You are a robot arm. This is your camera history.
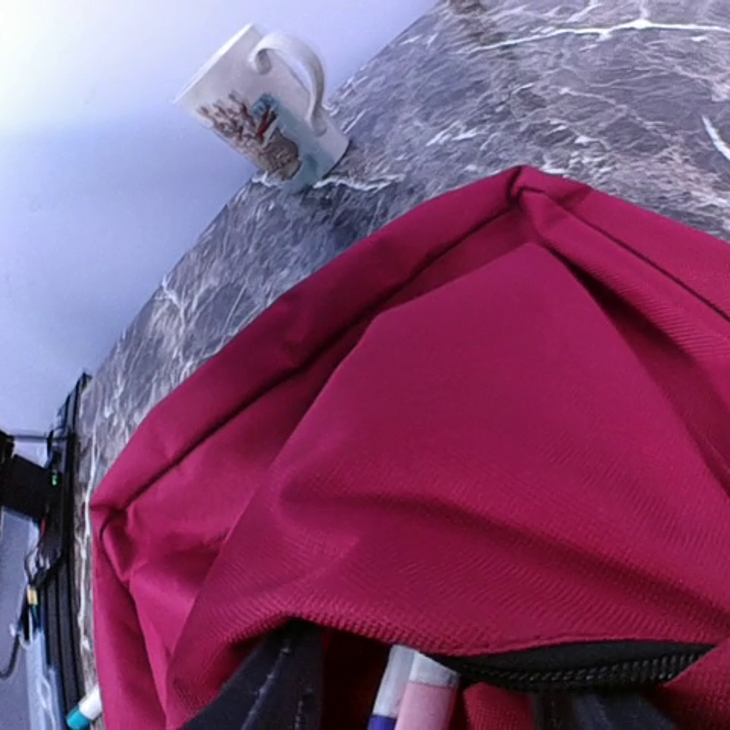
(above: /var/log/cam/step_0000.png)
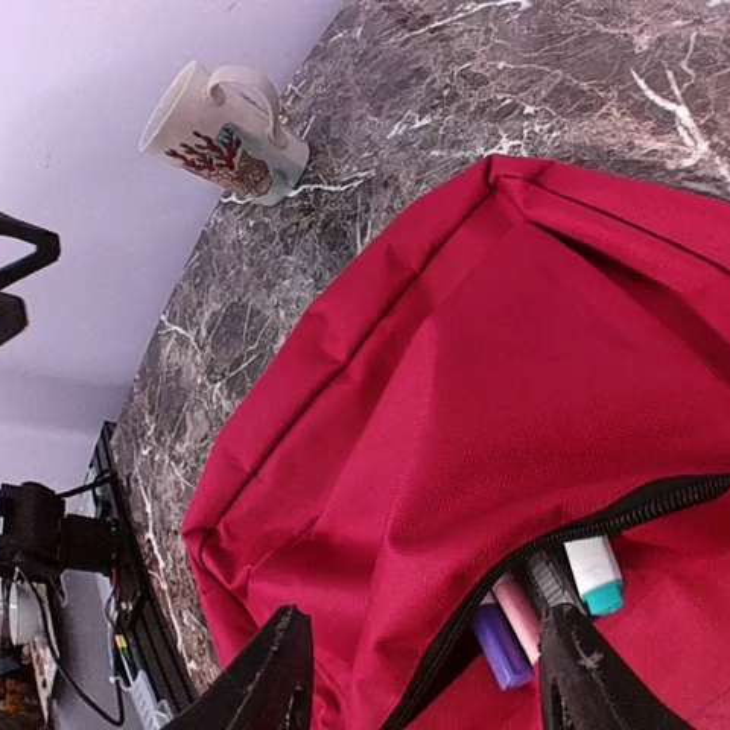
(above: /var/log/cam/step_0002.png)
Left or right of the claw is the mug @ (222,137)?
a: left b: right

a: left

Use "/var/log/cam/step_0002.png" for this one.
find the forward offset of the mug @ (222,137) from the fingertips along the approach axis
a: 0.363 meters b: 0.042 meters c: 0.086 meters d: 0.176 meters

a: 0.363 meters

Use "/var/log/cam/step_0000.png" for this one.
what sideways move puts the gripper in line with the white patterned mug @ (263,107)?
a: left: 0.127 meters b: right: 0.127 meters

a: left: 0.127 meters

